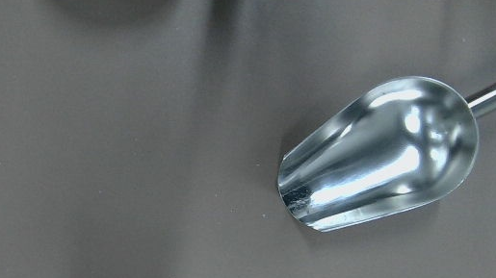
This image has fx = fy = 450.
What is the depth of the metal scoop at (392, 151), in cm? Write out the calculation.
True size: about 9.7 cm
Edge pixels: (375, 88), (409, 209)
Size in pixels = sqrt((409 - 375)^2 + (209 - 88)^2) = 126 px
Distance from the camera = focal length * true size / size in pixels = 450 * 9.7 / 126 = 34.6 cm
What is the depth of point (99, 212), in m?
0.379
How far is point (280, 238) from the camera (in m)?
0.373
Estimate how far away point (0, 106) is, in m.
0.385
